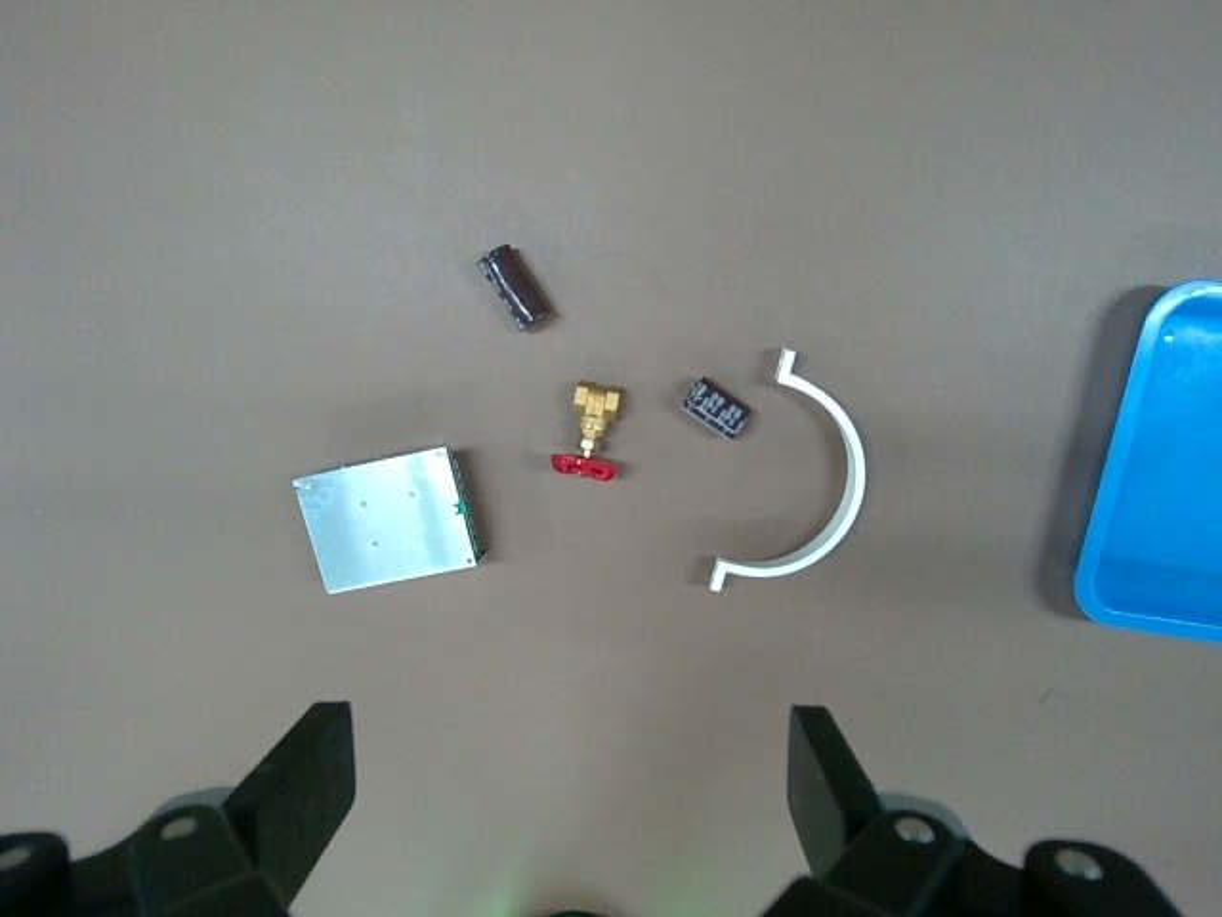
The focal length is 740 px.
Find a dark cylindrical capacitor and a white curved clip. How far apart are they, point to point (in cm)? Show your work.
Dark cylindrical capacitor: at (503, 266), depth ≈ 55.5 cm
White curved clip: at (821, 545), depth ≈ 58.1 cm
Difference across the image ≈ 32.5 cm
Depth difference = 58.1 − 55.5 = 2.6 cm
Distance = √(difference across the image² + depth difference²) = √(32.5² + 2.6²) = 32.6 cm
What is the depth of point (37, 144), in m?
0.586
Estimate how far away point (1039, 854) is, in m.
0.099
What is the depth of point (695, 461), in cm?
60.0
